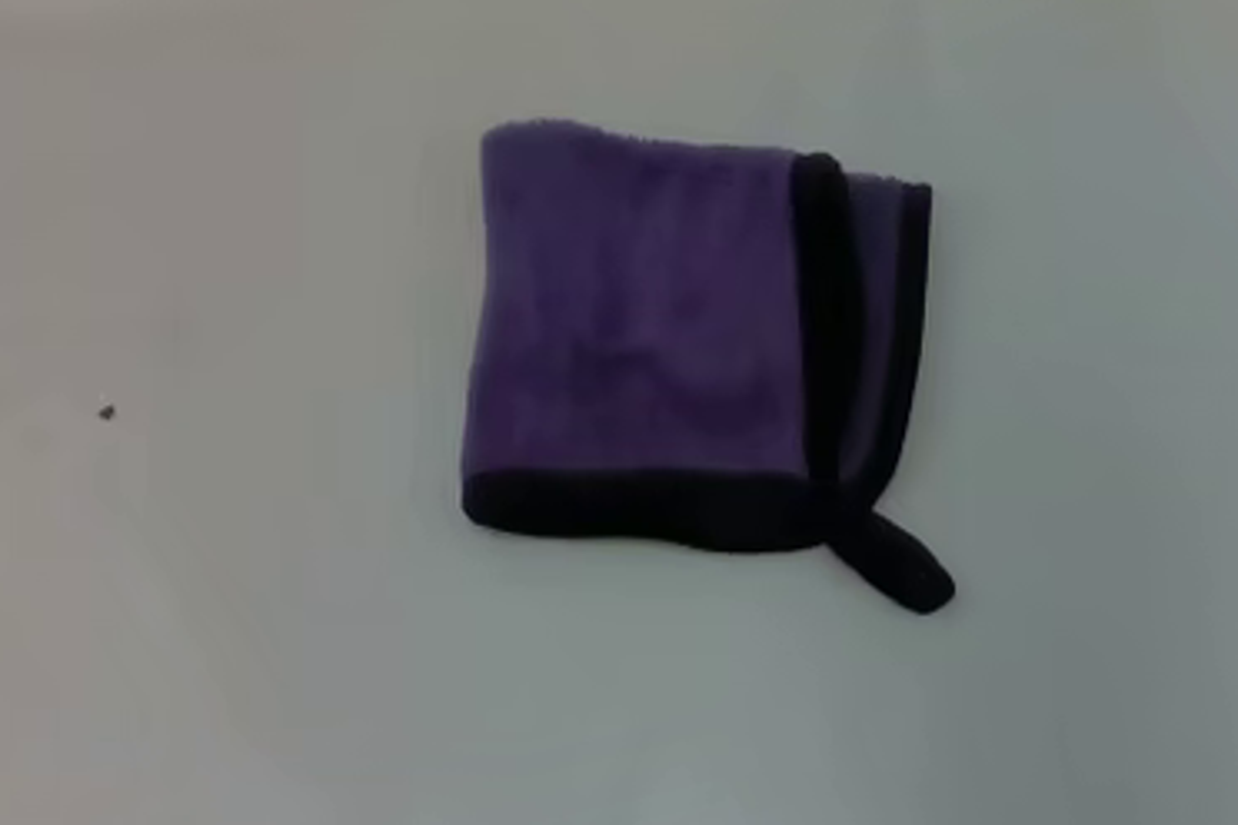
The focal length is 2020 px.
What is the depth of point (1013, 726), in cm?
51.2
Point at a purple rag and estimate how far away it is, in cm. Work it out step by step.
Position in the image: (693, 370)
Opposite edges: (479, 332), (911, 389)
Size in the image = √((911 − 479)² + (389 − 332)²) = 436 px
Real size ≈ 11.3 cm
Depth = focal length × real size ÷ size in the image = 2020 × 11.3 ÷ 436 = 52.4 cm
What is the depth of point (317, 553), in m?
0.519
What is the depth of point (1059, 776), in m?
0.509
